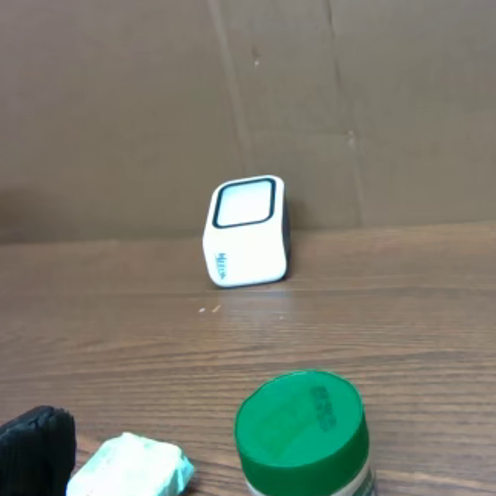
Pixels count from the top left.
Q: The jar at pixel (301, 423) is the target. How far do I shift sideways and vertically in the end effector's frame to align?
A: left: 0.6 cm; down: 10.4 cm
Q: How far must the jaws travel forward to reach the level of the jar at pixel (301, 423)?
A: about 11.3 cm
